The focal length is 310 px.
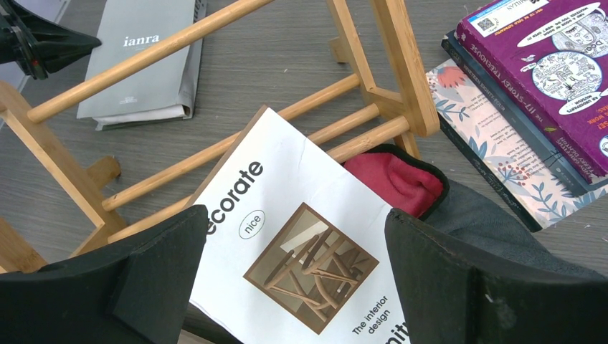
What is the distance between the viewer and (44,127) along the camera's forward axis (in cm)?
32.5

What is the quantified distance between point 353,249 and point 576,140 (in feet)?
0.683

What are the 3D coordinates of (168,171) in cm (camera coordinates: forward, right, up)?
(35.5, -15.0, 0.5)

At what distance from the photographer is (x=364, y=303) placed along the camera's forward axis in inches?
9.46

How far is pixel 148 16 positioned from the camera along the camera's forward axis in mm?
462

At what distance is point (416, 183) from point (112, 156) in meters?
0.403

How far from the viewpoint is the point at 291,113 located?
13.79 inches

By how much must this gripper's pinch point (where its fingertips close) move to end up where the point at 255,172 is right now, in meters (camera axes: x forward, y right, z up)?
(0.081, -0.030, 0.021)

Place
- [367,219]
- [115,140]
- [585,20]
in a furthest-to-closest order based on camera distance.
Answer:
[115,140] > [585,20] > [367,219]

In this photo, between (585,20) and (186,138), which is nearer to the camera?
(585,20)

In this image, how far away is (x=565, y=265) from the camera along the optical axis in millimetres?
266

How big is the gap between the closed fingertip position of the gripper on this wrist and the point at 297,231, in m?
0.090

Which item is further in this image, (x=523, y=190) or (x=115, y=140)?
(x=115, y=140)

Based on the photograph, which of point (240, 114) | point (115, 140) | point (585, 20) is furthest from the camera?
point (115, 140)

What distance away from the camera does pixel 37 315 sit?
5.5 centimetres

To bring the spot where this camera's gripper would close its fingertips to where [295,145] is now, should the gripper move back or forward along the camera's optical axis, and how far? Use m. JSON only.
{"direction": "forward", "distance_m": 0.080}

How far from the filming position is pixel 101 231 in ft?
1.116

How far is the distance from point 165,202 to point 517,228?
0.391 metres

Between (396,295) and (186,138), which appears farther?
(186,138)

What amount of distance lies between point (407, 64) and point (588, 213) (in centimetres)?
24.3

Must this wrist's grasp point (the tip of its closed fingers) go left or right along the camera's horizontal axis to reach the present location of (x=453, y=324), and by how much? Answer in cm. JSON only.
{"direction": "right", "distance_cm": 4.5}

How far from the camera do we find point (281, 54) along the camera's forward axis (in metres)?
0.434

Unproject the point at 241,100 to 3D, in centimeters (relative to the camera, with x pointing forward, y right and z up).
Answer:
(42.1, -7.9, 10.2)

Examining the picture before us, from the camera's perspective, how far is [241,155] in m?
0.228

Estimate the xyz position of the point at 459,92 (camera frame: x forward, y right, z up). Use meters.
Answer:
(0.335, 0.173, 0.090)

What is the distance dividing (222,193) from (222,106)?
0.227 meters

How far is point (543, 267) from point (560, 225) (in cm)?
5.8
